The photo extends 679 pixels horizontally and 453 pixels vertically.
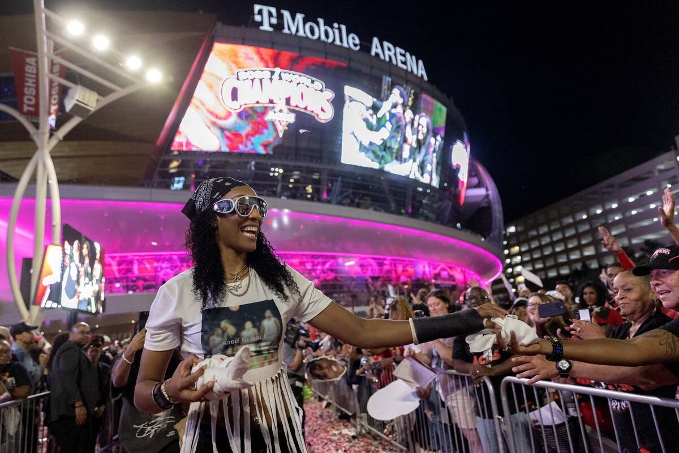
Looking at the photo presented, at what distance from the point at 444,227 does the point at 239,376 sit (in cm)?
2801

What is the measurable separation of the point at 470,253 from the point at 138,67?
27.7 meters

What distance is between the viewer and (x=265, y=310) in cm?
190

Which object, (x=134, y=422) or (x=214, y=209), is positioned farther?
(x=134, y=422)

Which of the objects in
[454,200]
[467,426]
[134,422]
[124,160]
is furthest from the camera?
[454,200]

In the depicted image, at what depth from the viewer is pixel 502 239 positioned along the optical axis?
42875mm

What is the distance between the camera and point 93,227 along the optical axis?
805 inches

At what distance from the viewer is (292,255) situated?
84.2 feet

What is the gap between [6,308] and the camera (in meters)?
17.5

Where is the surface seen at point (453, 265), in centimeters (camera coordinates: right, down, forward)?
(905, 312, 3359)

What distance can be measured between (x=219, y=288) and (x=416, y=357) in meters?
3.73

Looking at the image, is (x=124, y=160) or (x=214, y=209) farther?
(x=124, y=160)

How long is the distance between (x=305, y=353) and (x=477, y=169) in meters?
40.5

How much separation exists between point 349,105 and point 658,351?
27.6 m

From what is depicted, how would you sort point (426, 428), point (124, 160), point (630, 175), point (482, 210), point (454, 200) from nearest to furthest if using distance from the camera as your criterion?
point (426, 428)
point (124, 160)
point (454, 200)
point (482, 210)
point (630, 175)

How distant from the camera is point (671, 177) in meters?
62.4

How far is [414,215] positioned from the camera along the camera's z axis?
32750 millimetres

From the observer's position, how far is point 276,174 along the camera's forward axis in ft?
90.2

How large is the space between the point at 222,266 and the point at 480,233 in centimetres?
4943

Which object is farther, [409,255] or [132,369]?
[409,255]

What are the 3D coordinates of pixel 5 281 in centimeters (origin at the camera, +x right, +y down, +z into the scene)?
(-1451, 238, 1842)

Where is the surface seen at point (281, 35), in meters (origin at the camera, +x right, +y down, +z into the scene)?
(-3.74, -12.32, 27.31)

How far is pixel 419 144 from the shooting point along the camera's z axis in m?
31.2
